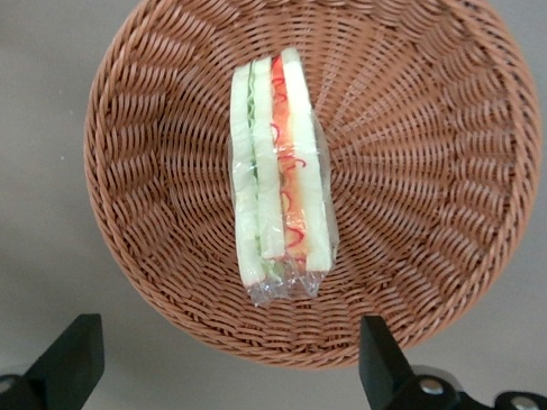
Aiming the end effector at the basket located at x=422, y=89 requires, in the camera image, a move up.
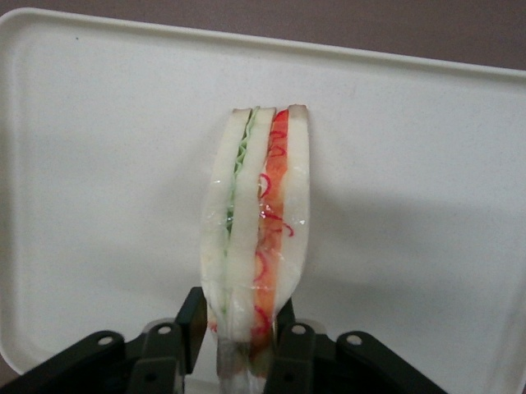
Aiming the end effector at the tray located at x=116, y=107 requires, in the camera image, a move up.
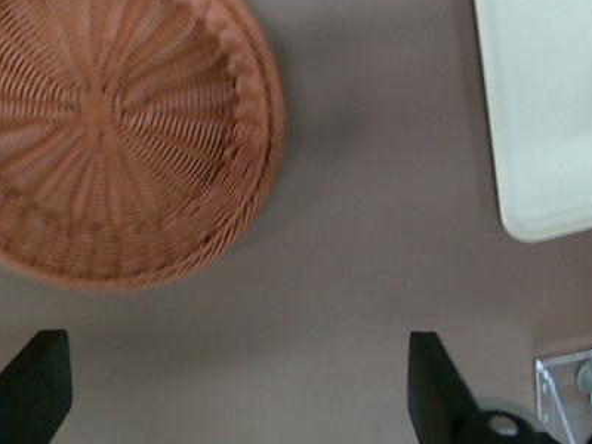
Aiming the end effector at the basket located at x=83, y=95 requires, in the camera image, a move up.
